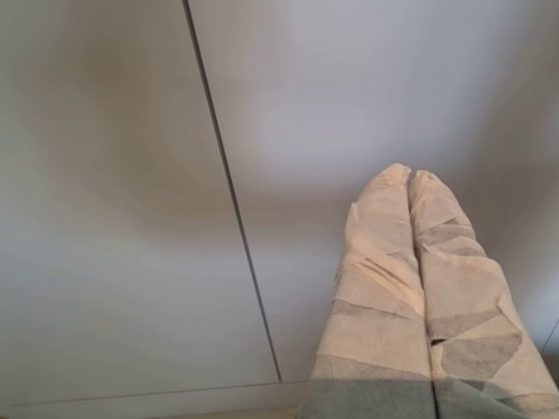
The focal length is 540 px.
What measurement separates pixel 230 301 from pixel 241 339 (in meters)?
0.110

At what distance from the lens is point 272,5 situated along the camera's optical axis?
1.342ft

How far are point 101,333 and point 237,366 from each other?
0.225m

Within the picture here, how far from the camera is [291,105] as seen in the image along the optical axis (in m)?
0.480

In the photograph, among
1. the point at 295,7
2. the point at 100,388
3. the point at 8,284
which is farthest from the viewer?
the point at 100,388

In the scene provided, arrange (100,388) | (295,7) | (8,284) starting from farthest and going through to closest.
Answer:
1. (100,388)
2. (8,284)
3. (295,7)

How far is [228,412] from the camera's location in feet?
3.353

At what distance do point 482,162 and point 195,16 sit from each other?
0.316m

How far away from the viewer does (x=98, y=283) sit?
0.668 meters

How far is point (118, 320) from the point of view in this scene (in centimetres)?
73.4

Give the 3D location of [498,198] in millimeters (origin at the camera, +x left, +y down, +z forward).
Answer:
(-250, -13, 587)

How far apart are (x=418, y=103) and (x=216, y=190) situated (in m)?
0.218

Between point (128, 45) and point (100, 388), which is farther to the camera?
point (100, 388)

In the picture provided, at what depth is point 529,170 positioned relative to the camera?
55.4 cm

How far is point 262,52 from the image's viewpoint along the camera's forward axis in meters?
0.439

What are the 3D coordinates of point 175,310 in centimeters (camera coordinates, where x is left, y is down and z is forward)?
(13.3, 13.1, 72.6)

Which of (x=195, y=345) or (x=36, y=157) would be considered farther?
(x=195, y=345)

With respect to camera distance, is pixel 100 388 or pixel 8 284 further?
pixel 100 388

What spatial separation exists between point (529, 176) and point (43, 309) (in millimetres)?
598

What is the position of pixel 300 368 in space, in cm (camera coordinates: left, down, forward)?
(-3.6, 26.6, 89.8)

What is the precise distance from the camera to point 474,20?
1.378 feet

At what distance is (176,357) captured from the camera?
2.736 feet

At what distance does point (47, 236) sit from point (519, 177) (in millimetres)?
506
